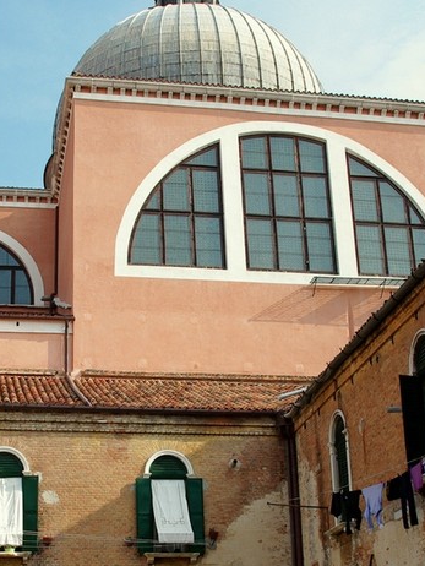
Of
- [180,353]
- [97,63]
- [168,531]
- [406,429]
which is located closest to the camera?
[406,429]

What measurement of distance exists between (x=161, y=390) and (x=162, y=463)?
301cm

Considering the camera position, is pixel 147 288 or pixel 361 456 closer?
pixel 361 456

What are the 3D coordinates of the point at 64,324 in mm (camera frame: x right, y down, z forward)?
(-3577, 991, 26240)

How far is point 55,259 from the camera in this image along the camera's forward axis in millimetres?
30290

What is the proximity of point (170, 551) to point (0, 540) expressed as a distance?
3.16 m

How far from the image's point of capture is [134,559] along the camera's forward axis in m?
20.2

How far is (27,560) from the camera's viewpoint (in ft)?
64.9

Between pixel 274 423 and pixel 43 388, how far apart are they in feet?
16.4

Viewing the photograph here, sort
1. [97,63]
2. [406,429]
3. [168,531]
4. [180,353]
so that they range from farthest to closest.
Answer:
1. [97,63]
2. [180,353]
3. [168,531]
4. [406,429]

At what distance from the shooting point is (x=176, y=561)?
2027 centimetres

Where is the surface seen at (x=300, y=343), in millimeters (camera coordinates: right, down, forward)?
(2165, 1498, 26917)

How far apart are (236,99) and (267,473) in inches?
450

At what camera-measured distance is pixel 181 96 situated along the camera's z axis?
28.7 m

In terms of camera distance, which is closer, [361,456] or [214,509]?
[361,456]

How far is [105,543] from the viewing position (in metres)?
20.2

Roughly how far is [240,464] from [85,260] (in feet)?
24.3

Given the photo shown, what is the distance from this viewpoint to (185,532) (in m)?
20.2

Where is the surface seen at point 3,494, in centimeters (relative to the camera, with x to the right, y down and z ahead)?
(-389, 392, 1998)

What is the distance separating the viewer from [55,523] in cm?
2013

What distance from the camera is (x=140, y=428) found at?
21.2 metres

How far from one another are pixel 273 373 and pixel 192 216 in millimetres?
4447
